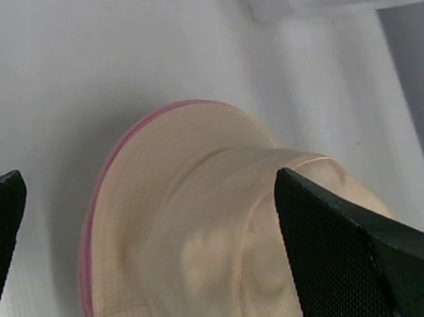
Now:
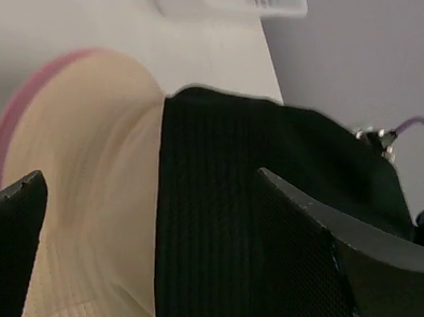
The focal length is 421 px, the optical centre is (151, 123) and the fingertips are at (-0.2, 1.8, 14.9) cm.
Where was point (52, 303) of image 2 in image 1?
[122, 302]
